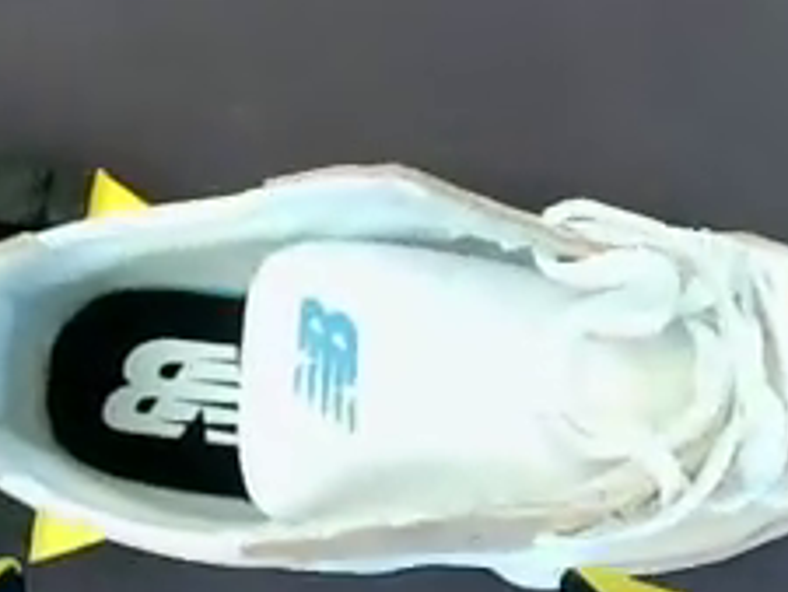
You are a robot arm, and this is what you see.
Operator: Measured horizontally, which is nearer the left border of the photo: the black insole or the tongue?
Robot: the black insole
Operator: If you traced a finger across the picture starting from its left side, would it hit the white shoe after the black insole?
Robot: yes
